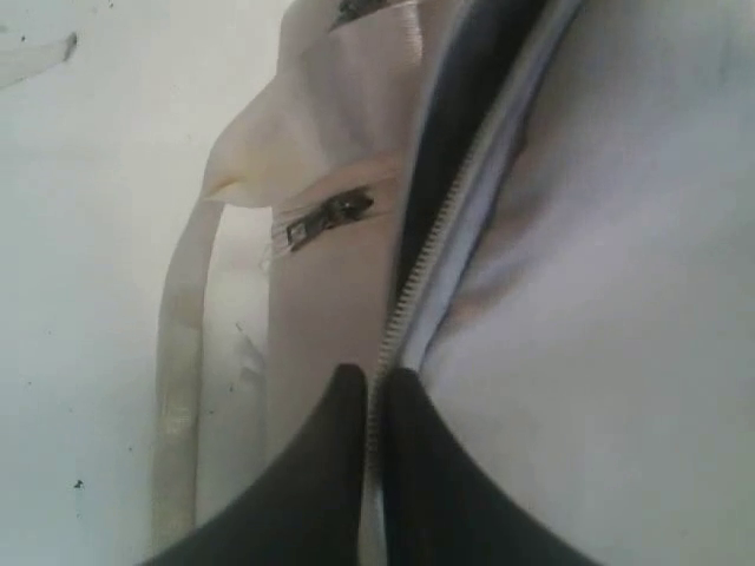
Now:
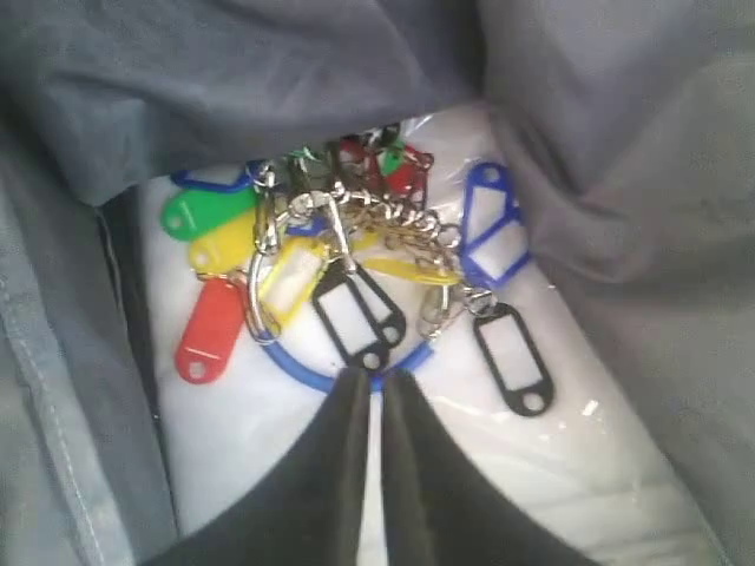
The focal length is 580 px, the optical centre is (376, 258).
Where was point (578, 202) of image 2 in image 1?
out of view
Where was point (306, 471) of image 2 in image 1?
on the gripper
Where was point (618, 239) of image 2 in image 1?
out of view
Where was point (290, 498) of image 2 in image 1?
on the gripper
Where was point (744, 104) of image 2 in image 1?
out of view
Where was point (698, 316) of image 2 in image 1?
out of view
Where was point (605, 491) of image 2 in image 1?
out of view
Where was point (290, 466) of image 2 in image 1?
on the gripper
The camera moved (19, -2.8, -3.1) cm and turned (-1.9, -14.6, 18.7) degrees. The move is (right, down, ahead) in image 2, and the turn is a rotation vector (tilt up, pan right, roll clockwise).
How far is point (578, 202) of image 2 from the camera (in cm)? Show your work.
Match in image 1: out of view, so can't triangulate
Depth ≈ 21.6 cm
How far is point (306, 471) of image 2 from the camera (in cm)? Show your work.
Match in image 1: it moves with the camera, so can't triangulate
Depth ≈ 7.8 cm
